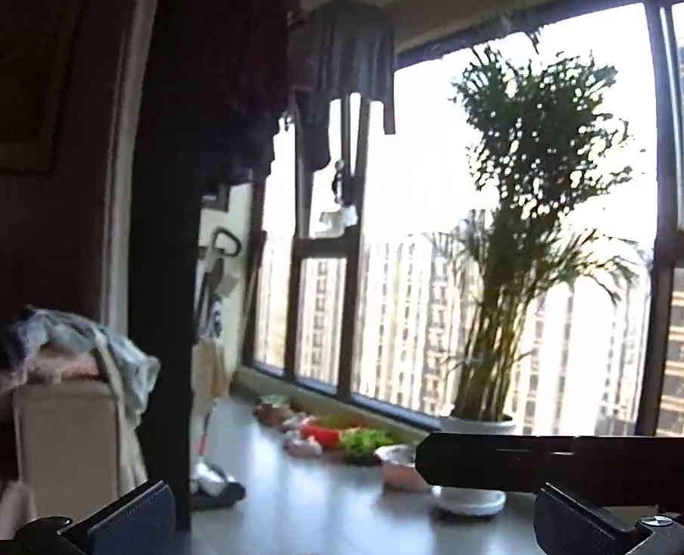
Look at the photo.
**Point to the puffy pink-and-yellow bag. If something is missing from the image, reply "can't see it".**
can't see it

**Locate the floor and estimate the distance from the camera (feet). If something is missing from the image, reply "can't see it".**
x=332, y=516, 6.9 feet

